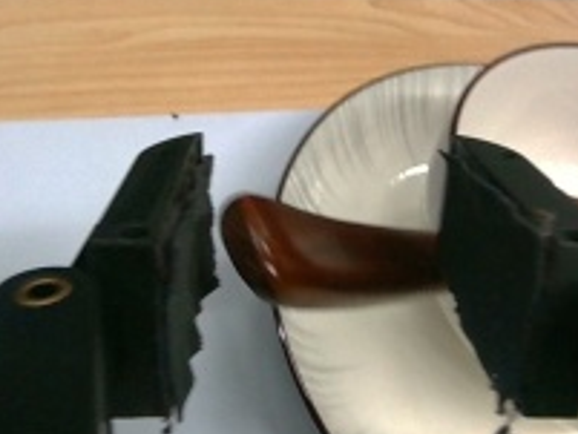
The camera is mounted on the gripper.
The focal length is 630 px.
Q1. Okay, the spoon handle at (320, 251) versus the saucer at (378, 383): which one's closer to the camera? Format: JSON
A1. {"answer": "spoon handle"}

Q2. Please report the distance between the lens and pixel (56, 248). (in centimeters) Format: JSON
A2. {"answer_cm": 19.5}

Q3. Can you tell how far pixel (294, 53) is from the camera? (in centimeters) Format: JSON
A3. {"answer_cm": 29.5}

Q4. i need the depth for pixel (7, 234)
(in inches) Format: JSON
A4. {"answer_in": 7.7}

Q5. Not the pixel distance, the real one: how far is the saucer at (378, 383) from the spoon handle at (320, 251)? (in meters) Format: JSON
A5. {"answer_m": 0.109}

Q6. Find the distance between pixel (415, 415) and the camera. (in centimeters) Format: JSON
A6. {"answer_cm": 18.4}

